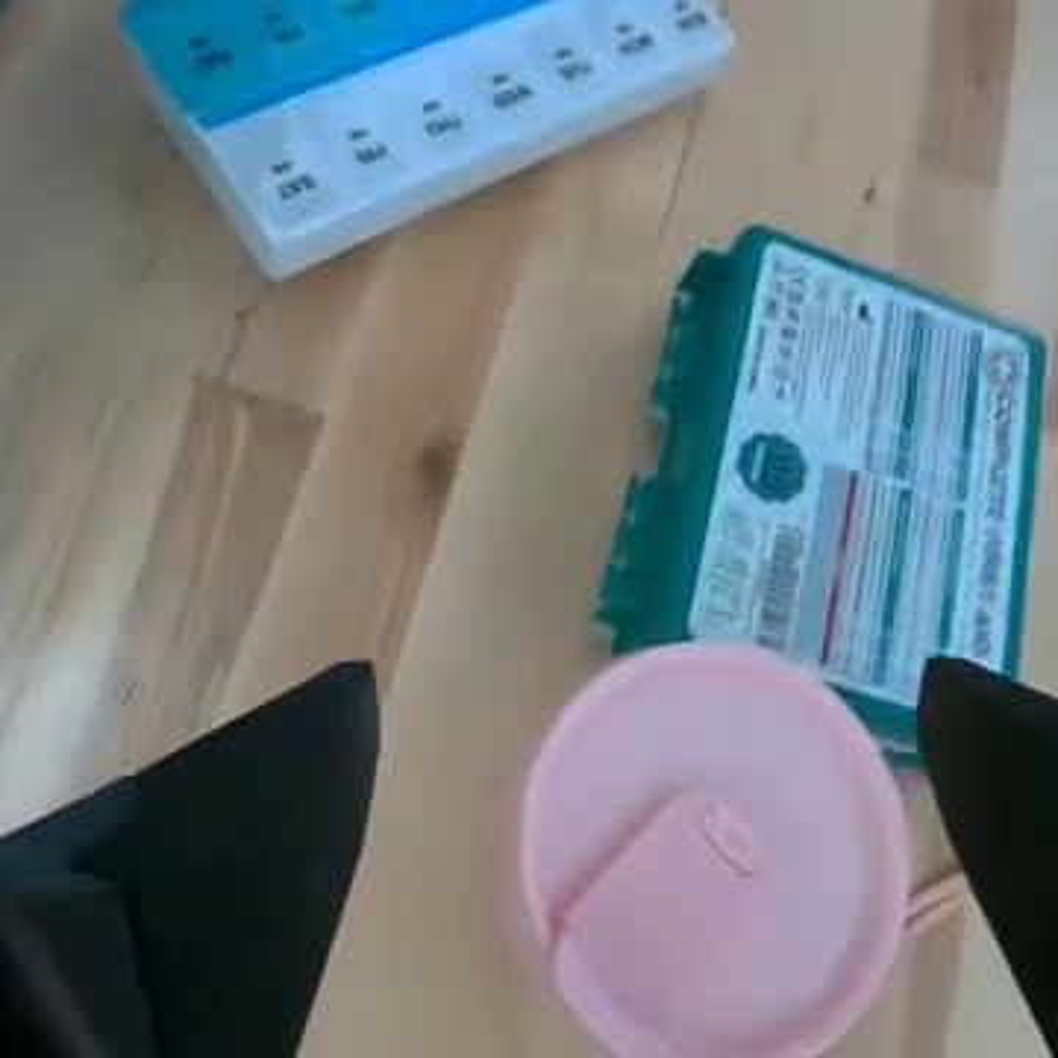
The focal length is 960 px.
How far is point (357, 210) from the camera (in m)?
0.285
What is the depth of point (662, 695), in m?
0.209
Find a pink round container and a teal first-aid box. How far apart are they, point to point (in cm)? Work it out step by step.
Pink round container: pixel (712, 812), depth: about 20.5 cm
Teal first-aid box: pixel (830, 515), depth: about 27.5 cm
Difference in the image plane: about 7.9 cm
Depth difference = 27.5 - 20.5 = 7.0 cm
Distance = sqrt(difference in the image plane^2 + depth difference^2) = sqrt(7.9^2 + 7.0^2) = 10.6 cm
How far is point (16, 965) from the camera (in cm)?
4.7
